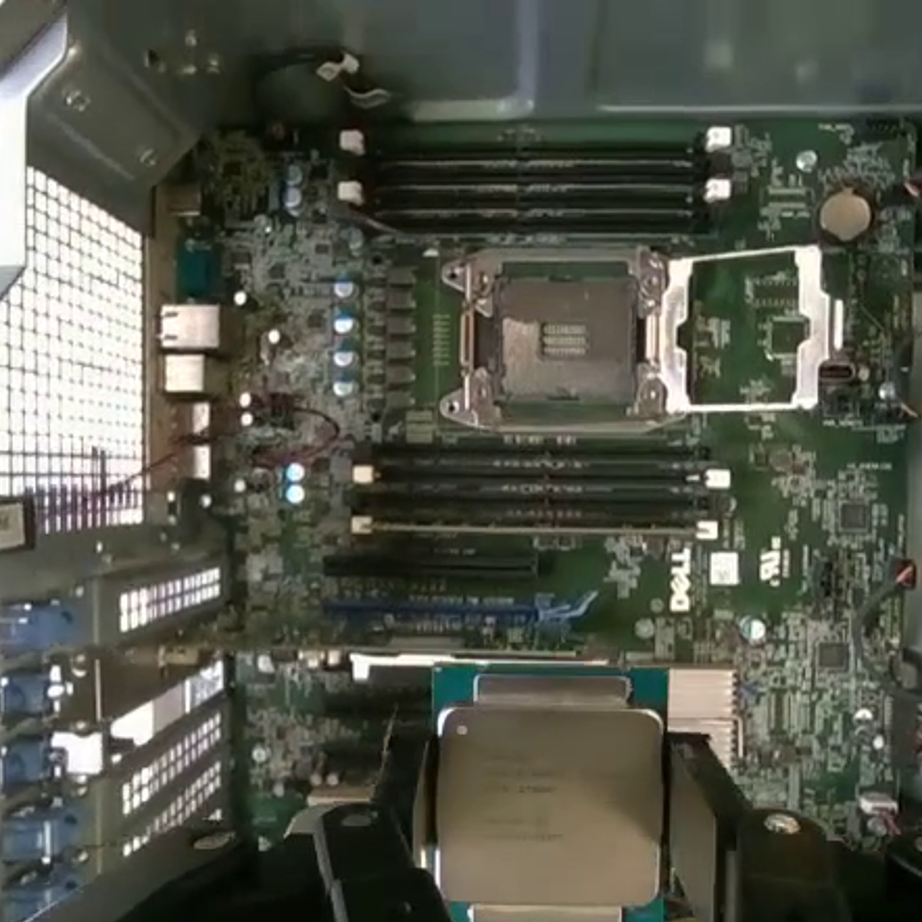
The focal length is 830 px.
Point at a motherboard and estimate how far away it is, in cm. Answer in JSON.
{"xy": [564, 407], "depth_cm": 34.8}
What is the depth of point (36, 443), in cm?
24.9
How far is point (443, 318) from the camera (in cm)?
34.9
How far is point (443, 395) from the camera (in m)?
0.350
